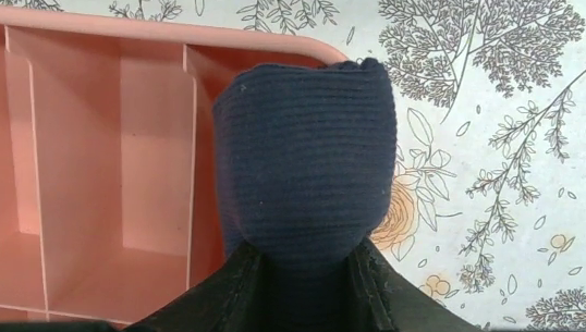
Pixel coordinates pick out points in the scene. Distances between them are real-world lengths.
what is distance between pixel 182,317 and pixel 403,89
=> roughly 17.0 cm
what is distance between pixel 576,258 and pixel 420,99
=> roughly 11.5 cm
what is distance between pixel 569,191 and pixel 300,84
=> roughly 16.9 cm
